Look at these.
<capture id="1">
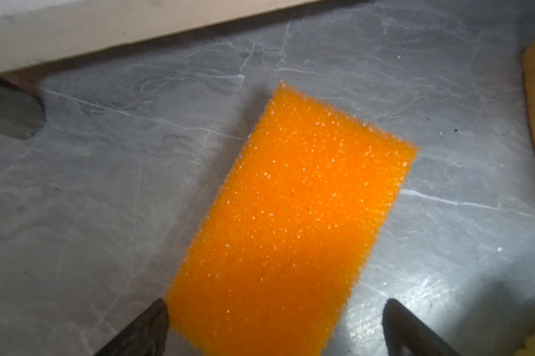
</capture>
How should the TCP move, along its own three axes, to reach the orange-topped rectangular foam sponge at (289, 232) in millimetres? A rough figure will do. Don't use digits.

Right by seven millimetres, then up by twenty-nine millimetres, then forward by fifteen millimetres

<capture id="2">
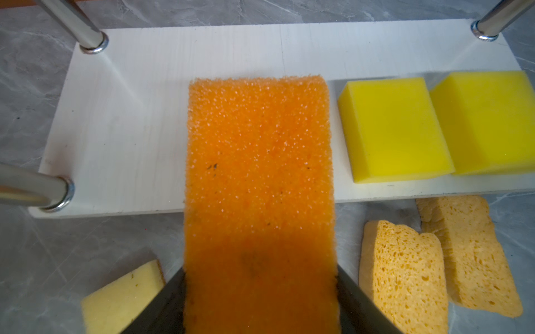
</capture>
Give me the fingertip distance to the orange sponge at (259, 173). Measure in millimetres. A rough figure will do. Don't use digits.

Forty-eight millimetres

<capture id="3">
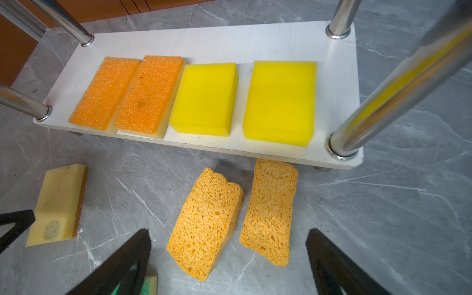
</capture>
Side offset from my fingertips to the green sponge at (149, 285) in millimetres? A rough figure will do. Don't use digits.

Left by one hundred two millimetres

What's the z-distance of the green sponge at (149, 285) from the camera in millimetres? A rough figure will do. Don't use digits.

Two hundred twelve millimetres

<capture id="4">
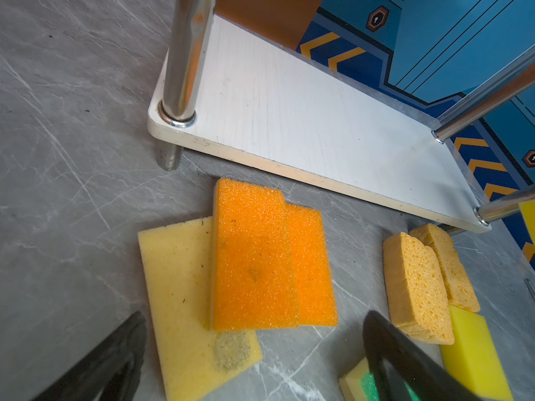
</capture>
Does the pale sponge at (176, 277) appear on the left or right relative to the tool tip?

Left

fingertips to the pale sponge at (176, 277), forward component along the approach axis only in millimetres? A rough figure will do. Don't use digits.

Sixty-six millimetres

